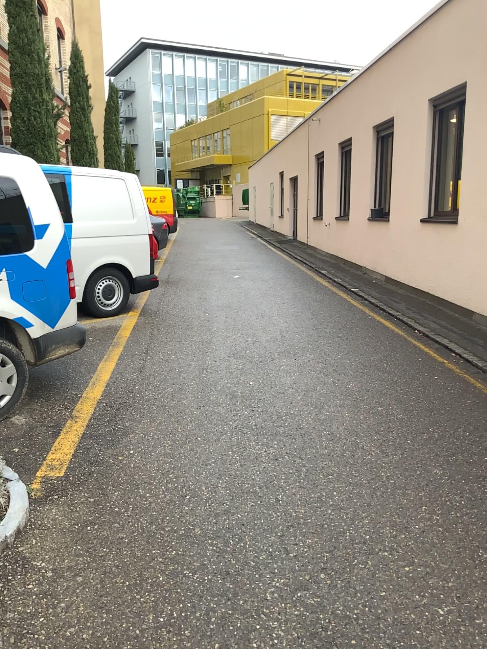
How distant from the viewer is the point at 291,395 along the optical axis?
14.1ft

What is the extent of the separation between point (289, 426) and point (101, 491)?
55.0 inches

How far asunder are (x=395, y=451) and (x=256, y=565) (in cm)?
142

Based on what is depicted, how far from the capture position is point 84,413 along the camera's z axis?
384 centimetres

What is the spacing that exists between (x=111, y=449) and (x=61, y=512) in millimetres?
708

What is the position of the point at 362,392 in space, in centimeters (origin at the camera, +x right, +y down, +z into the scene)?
(98, 62, 441)

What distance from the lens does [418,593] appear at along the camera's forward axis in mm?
2158

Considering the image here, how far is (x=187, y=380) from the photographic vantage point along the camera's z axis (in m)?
4.54

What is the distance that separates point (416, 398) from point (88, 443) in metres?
2.55

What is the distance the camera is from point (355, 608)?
2072 mm

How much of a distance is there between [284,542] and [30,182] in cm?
293

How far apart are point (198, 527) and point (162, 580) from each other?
38 cm

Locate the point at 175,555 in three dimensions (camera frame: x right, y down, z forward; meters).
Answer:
(-0.30, 1.04, 2.36)

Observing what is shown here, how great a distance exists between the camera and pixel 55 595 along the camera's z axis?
6.93 ft

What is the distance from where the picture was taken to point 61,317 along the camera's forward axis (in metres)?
4.02

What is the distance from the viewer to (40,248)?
12.8 ft

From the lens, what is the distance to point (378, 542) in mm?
2463

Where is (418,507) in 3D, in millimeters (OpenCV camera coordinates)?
(904, 974, 2766)
